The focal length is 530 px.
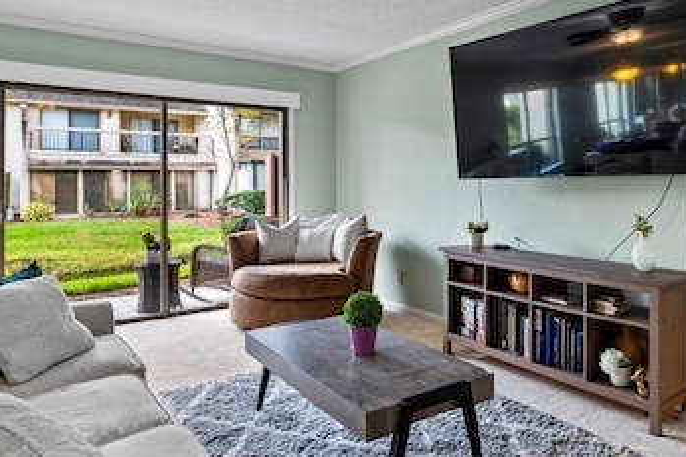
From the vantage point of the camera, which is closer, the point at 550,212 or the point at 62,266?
the point at 550,212

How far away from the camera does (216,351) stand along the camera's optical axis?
3802 mm

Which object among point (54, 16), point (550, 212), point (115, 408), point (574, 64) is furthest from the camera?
point (54, 16)

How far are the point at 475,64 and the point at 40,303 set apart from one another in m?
2.84

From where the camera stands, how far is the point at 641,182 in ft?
9.40

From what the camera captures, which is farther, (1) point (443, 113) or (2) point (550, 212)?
(1) point (443, 113)

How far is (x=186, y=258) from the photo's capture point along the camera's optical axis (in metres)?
5.01

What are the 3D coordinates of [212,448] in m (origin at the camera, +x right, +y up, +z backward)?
(-0.54, -0.92, -2.42)

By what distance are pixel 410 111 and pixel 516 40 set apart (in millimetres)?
1474

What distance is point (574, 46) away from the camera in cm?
287

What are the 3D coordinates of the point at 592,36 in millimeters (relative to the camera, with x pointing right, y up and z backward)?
(1397, 1075, -2760)

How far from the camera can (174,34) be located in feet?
14.6

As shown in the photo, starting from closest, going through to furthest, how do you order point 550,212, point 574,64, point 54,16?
point 574,64 → point 550,212 → point 54,16

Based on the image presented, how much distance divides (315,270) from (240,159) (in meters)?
1.55

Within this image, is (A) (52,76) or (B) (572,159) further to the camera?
(A) (52,76)

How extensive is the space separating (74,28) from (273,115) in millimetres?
1838

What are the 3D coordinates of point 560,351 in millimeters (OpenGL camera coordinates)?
(1206, -665, -2874)

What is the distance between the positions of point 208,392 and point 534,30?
2.81 meters

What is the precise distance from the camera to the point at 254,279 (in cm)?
421

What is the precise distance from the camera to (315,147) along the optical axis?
5.52 m

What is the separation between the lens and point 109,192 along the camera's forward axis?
4.69 metres

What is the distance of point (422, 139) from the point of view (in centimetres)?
446

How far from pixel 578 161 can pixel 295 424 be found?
209 centimetres
